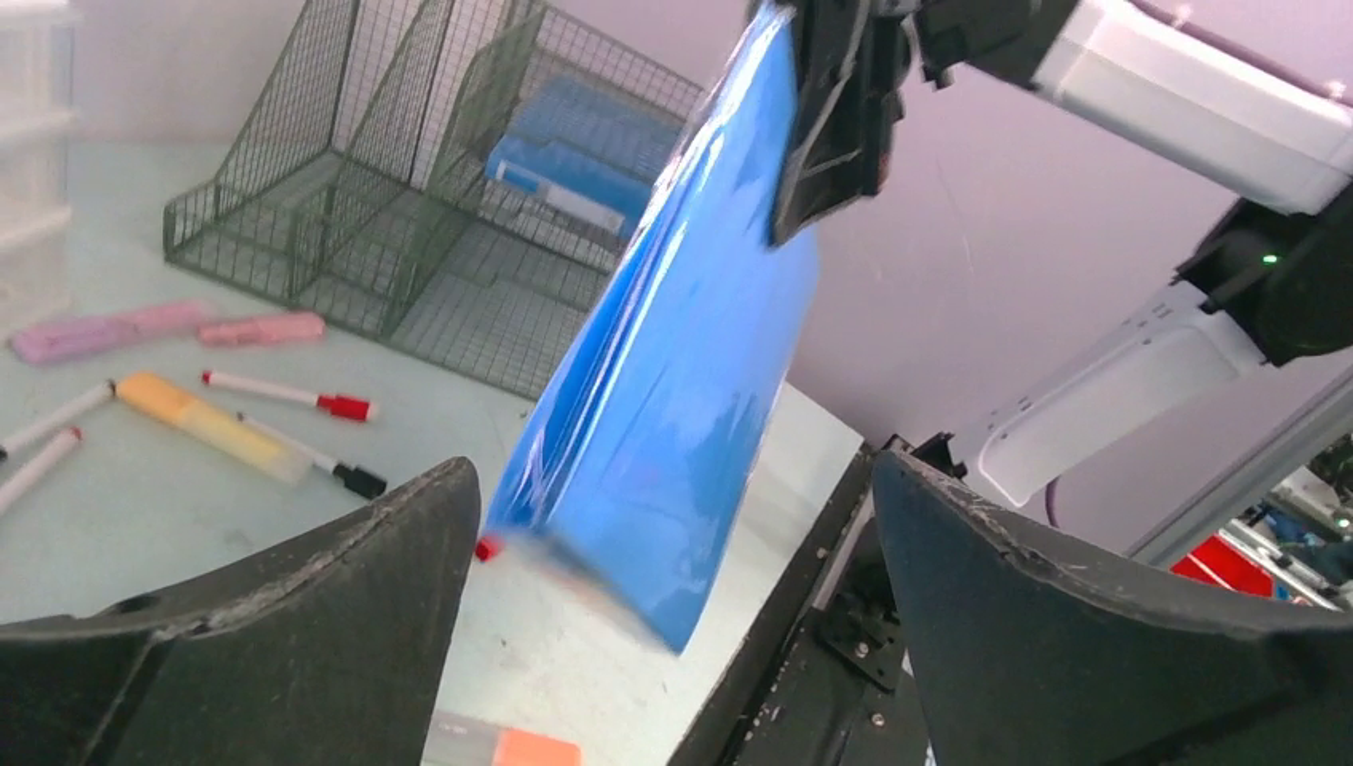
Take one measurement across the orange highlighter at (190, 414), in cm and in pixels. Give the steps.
Actual span ≈ 11.8 cm
Edge pixels: (123, 381), (305, 472)
Apparent span = √((305 − 123)² + (472 − 381)²) = 203 px
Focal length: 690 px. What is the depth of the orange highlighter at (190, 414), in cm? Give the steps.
Distance from the camera = focal length × actual span ÷ apparent span = 690 × 11.8 ÷ 203 = 40.1 cm
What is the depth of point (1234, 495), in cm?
70.8
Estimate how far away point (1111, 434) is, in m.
0.466
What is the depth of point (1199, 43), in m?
0.363
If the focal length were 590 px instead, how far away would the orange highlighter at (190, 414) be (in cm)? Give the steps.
Distance from the camera = focal length × actual span ÷ apparent span = 590 × 11.8 ÷ 203 = 34.3 cm
